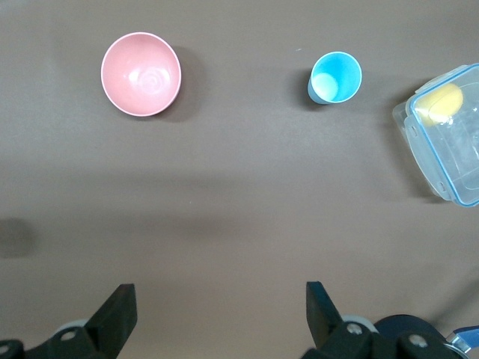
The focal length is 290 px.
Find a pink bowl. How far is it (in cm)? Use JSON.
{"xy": [141, 73], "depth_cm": 51.4}
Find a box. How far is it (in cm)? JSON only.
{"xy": [445, 149], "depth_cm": 47.1}
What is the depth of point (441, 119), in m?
0.46
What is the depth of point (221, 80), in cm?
52.0
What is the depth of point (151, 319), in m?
0.58
